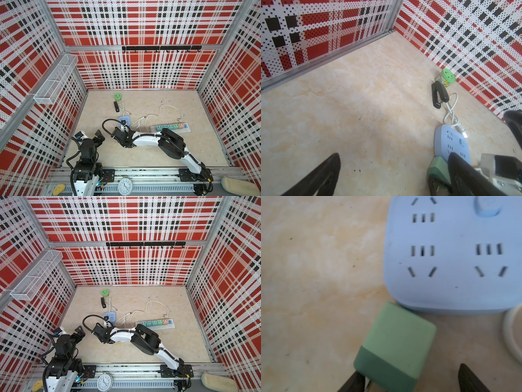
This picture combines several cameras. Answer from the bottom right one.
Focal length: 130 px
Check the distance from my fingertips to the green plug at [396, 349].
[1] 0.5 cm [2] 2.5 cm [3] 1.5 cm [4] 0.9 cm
2

